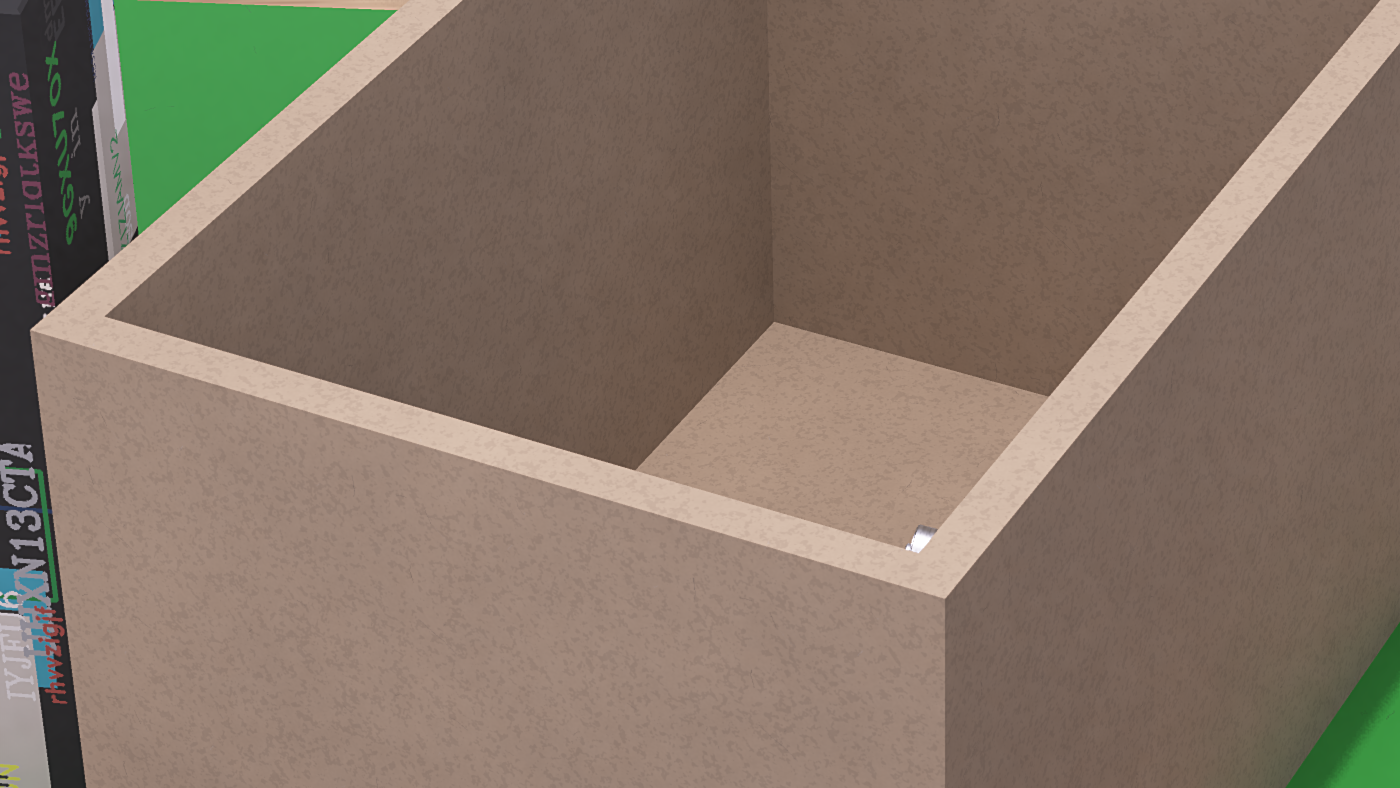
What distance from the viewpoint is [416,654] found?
969mm

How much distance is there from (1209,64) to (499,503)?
0.295m

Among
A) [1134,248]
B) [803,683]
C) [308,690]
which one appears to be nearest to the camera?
[803,683]

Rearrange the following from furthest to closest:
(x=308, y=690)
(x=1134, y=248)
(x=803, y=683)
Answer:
(x=1134, y=248), (x=308, y=690), (x=803, y=683)

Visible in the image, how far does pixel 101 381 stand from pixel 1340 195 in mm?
265

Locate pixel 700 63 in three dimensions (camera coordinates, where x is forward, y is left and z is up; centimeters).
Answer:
(119.5, 0.0, 8.0)

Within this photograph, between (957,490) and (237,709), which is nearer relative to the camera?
(237,709)

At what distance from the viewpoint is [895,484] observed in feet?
3.977

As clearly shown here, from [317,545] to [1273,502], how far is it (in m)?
0.215

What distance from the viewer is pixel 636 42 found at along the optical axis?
3.808 ft

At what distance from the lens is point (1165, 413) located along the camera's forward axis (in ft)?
3.206

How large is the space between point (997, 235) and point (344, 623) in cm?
29.9

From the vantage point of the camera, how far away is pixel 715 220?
4.020ft

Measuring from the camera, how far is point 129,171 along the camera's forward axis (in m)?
1.088

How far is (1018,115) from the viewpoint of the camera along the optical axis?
3.939ft

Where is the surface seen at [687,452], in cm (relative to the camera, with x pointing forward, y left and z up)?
(122.6, 0.3, -1.4)

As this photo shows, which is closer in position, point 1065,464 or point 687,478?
point 1065,464

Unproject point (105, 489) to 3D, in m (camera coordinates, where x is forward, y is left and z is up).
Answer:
(0.988, 0.119, -0.019)

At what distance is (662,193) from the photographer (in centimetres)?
119.4

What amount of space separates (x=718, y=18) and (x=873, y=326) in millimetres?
103

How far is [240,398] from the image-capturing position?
3.136 ft

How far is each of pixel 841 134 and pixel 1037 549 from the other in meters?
0.315

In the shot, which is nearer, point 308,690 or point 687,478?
point 308,690
